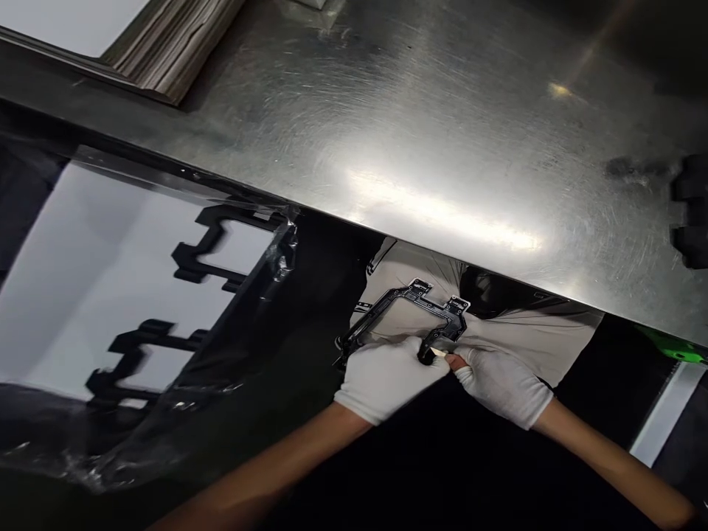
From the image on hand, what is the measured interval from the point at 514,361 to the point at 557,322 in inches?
6.07

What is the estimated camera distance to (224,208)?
1.673ft

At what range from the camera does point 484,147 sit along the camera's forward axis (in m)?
0.229

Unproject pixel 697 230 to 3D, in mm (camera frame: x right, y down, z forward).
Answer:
(393, -57, 149)

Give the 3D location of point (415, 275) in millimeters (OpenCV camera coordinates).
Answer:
(87, 20, 370)

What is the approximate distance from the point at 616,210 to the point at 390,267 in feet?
1.085

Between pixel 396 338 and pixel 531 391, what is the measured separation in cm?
21.2

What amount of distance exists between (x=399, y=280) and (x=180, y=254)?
1.173 ft

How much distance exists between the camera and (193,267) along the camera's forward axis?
0.545 m

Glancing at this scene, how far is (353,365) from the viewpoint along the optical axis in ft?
1.088

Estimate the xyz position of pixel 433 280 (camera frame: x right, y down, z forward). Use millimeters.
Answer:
(118, 33, 374)

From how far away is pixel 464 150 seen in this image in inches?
9.30

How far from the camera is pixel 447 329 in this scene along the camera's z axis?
0.339 m

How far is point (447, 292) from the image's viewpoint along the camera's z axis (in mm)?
388

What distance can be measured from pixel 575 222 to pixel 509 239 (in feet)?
0.286

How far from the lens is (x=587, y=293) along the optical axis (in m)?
0.205

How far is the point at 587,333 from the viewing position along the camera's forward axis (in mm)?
309

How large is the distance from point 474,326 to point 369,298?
0.612 feet
